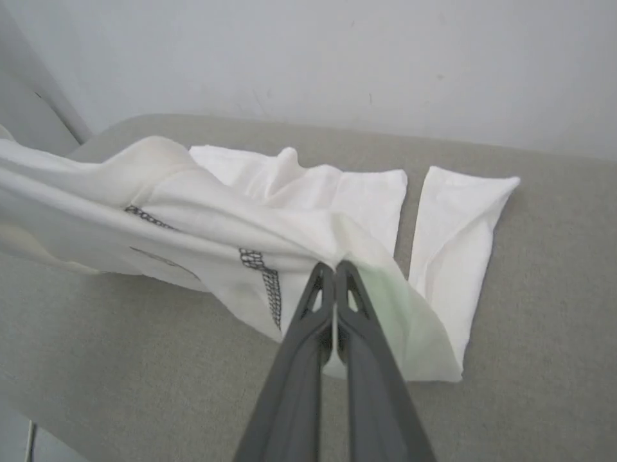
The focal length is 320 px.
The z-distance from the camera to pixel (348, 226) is 13 centimeters.
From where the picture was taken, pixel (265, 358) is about 28 centimeters away.
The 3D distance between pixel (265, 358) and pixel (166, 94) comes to 77 centimeters.
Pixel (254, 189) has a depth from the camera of 42 centimeters.
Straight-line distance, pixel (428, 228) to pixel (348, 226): 23 centimeters.
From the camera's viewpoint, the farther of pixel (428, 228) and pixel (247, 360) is pixel (428, 228).
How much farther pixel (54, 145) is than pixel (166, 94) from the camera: 26 centimeters.
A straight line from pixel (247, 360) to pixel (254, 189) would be 22 centimeters long.
